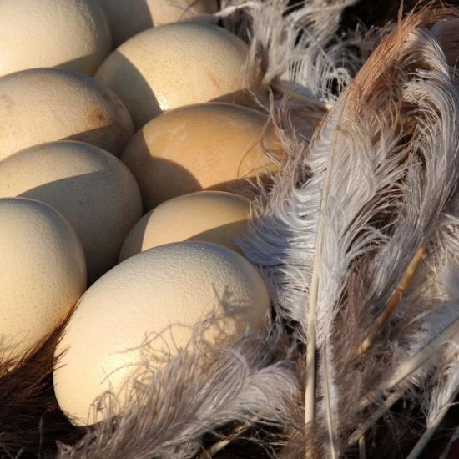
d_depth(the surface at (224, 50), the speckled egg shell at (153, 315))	12.1 inches
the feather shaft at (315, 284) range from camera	33.1 inches
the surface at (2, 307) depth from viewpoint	32.8 inches
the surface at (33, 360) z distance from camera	33.4 inches
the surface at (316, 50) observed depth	46.8 inches
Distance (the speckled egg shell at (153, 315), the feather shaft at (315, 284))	4.5 inches
